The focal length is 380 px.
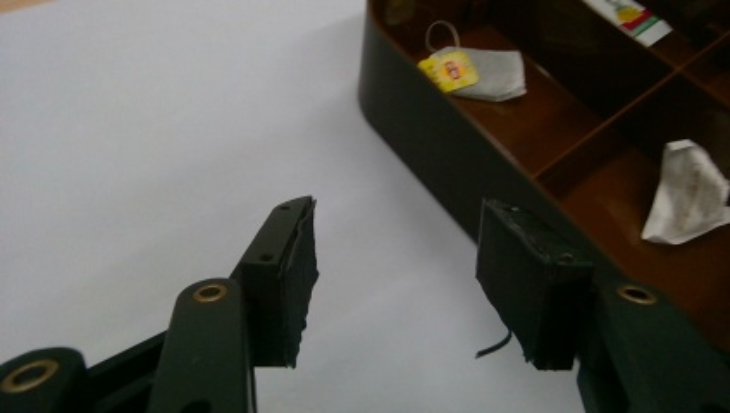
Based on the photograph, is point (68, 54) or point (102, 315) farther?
point (68, 54)

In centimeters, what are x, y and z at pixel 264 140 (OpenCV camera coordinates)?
(-5.6, -3.7, 20.7)

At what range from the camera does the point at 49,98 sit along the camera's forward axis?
20.7cm

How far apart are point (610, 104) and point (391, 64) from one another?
0.144 meters

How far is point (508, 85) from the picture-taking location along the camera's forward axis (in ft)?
0.741

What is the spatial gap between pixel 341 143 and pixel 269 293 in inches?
5.91

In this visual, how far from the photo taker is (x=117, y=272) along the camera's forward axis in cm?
17.0

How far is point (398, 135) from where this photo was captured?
19.7cm

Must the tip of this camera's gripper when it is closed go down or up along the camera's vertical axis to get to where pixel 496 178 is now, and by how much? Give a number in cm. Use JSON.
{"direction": "up", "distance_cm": 1.9}

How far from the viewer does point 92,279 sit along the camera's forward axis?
0.167 meters

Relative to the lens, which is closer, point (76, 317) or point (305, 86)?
point (76, 317)

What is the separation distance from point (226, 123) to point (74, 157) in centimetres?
7.8

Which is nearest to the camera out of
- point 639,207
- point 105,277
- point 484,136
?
point 484,136

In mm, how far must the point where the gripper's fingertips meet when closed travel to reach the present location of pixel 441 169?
75

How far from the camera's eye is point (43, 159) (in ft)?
0.626

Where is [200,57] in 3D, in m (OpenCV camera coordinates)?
(-0.102, -0.092, 0.229)

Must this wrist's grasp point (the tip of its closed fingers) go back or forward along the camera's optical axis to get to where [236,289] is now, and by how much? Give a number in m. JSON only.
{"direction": "back", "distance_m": 0.045}

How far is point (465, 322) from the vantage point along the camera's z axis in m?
0.173

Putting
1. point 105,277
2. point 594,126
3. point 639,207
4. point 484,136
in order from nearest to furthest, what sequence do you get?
1. point 484,136
2. point 105,277
3. point 639,207
4. point 594,126

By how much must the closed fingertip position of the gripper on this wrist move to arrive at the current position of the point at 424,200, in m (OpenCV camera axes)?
(0.022, -0.011, 0.086)

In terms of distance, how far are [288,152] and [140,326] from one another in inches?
4.26

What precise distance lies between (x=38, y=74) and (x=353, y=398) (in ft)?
0.811

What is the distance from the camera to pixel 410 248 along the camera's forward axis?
7.37 inches

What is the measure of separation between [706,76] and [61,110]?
16.12 inches

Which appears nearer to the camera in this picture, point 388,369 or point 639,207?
point 388,369

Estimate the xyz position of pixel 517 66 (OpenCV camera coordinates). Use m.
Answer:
(0.095, -0.088, 0.232)

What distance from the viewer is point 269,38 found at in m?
0.241
